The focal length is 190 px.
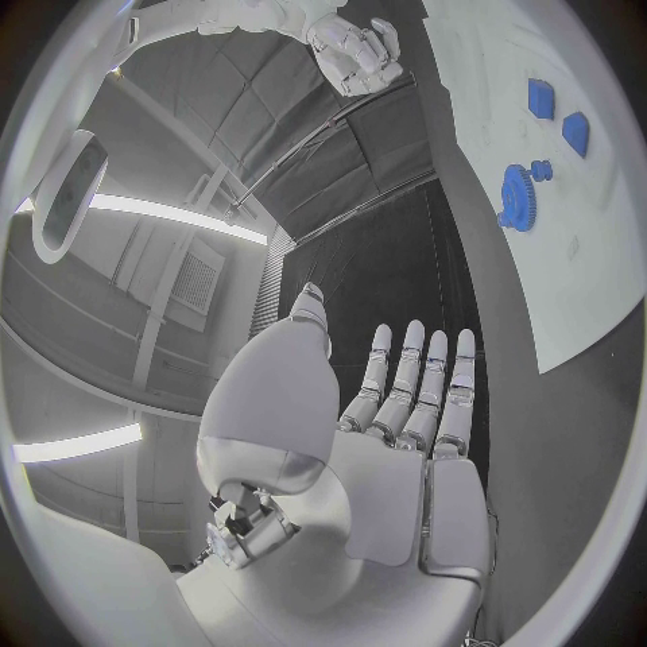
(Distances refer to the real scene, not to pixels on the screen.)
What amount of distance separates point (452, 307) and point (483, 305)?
379mm

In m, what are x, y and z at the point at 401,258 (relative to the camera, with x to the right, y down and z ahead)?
(0.389, -0.278, 0.897)

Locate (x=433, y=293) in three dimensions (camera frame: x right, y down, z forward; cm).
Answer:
(48.9, -11.5, 75.9)

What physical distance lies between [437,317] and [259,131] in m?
1.282

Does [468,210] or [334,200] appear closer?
[468,210]

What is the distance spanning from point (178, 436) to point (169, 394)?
0.436 metres

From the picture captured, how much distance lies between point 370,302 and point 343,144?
76.5 centimetres

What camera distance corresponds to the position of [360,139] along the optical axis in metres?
0.843

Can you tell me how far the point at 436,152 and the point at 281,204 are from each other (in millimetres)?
1156

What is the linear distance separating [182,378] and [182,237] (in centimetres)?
142.2

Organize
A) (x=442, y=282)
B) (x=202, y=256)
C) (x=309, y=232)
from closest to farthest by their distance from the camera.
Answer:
1. (x=442, y=282)
2. (x=309, y=232)
3. (x=202, y=256)

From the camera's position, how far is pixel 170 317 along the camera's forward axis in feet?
5.907

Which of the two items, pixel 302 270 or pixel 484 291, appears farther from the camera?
pixel 302 270

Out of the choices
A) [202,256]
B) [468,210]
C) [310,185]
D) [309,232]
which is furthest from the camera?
[202,256]

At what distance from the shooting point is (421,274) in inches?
31.91

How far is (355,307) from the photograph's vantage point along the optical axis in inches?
40.12

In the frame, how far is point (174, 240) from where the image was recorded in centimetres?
173.2

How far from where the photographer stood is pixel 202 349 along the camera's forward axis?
6.797 ft

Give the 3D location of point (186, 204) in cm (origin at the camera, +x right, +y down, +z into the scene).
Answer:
(-191.5, -131.8, 188.6)

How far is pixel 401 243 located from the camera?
0.912 meters

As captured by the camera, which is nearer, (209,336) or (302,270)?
(302,270)

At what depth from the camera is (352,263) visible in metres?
1.109

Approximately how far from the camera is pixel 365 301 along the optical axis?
98.4cm
